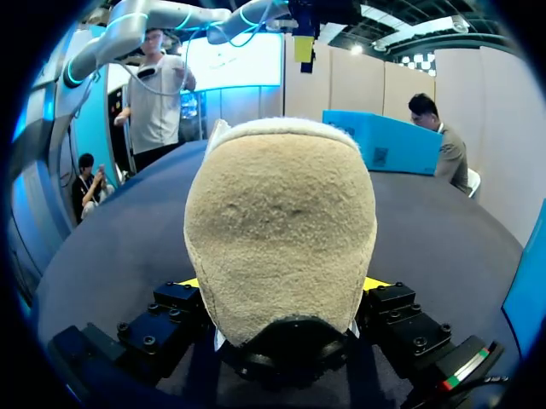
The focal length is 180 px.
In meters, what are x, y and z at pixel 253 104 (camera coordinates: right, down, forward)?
(-0.337, -1.137, 1.686)

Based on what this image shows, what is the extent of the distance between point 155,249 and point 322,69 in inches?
92.55

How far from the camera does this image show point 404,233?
0.194m

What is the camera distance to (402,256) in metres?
0.158

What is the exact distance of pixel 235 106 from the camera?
172.4 cm

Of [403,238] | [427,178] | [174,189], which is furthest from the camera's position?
[427,178]

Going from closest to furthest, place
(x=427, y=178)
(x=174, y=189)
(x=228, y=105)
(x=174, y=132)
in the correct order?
(x=174, y=189) → (x=427, y=178) → (x=174, y=132) → (x=228, y=105)

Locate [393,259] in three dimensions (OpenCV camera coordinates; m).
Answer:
(0.112, 0.052, 0.157)

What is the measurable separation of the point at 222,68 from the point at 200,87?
0.976ft

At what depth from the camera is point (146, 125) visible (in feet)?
2.719

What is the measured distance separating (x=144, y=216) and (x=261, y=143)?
0.263 m

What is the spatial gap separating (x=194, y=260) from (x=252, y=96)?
2.022 m

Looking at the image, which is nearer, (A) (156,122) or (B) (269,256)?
(B) (269,256)

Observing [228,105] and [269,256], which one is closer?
[269,256]

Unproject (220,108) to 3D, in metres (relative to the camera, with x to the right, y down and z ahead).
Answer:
(-0.753, -1.180, 1.767)

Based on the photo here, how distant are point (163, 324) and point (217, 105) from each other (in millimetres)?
2250

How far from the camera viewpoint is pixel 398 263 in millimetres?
151

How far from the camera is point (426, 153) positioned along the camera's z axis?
391 mm

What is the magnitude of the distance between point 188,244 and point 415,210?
310 millimetres

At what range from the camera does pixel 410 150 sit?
1.252ft

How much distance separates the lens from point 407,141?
366mm

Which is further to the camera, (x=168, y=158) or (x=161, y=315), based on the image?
(x=168, y=158)

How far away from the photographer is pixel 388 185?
32.9 centimetres
